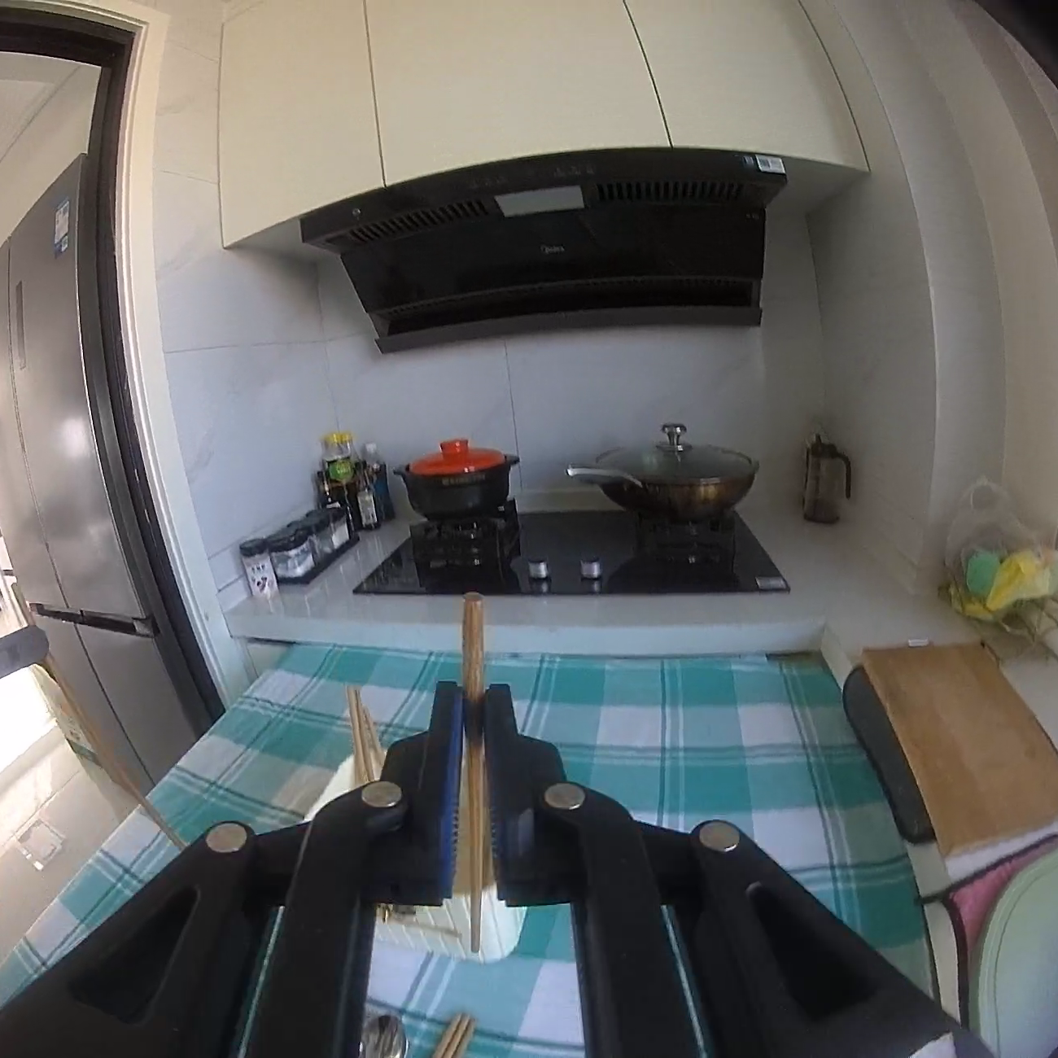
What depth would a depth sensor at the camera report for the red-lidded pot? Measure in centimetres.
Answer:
90.9
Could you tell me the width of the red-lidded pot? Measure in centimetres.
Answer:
20.4
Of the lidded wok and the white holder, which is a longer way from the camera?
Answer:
lidded wok
